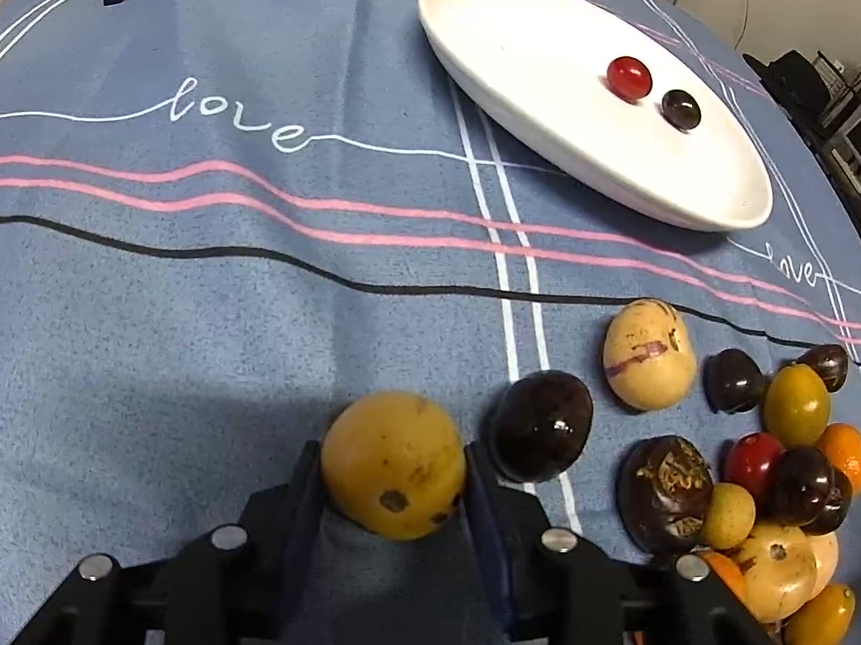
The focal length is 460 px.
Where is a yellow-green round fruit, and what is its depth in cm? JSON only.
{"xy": [394, 467], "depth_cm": 9.8}
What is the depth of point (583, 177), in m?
0.177
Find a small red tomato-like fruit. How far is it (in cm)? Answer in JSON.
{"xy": [753, 457], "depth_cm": 13.6}
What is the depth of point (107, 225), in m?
0.136
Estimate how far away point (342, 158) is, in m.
0.177
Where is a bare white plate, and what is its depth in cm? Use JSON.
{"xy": [530, 52], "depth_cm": 25.0}
